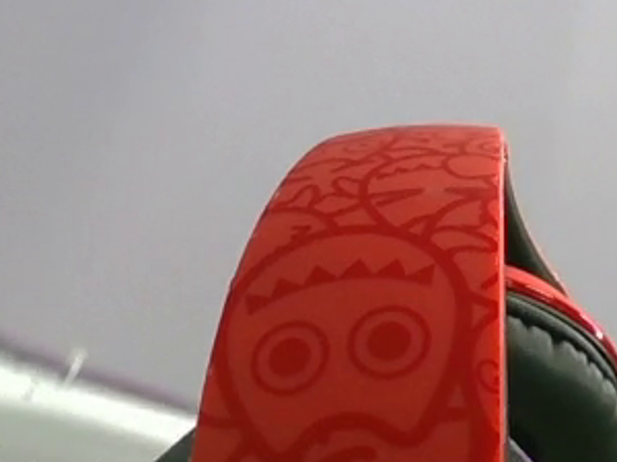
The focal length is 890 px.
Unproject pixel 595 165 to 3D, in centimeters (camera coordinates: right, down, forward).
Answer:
(26.9, -6.1, 82.0)

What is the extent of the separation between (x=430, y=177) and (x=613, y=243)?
78.1cm

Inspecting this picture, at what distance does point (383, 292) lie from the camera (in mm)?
109

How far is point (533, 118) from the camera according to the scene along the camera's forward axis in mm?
790

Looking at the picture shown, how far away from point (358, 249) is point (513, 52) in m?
0.692

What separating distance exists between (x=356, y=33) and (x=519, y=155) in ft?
0.609

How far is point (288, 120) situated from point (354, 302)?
0.643 meters

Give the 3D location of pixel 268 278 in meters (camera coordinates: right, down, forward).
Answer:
(-0.005, 0.006, 0.115)

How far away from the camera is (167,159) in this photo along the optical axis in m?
0.735

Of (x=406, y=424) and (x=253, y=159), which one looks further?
(x=253, y=159)

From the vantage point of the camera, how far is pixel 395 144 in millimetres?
136

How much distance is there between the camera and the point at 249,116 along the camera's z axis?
73.6 cm

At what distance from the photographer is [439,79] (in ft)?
2.490

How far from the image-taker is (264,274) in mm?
116

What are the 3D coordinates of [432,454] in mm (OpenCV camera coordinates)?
(14, 25, 97)

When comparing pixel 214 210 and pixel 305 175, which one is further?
pixel 214 210

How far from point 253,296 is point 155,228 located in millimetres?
647

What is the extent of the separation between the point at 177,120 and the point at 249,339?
24.84 inches

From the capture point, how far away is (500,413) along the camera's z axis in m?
0.099

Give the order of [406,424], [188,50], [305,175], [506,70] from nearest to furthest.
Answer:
[406,424] < [305,175] < [188,50] < [506,70]

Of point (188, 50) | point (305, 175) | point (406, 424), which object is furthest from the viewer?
point (188, 50)

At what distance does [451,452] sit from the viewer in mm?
96

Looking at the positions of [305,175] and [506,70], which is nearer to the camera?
[305,175]
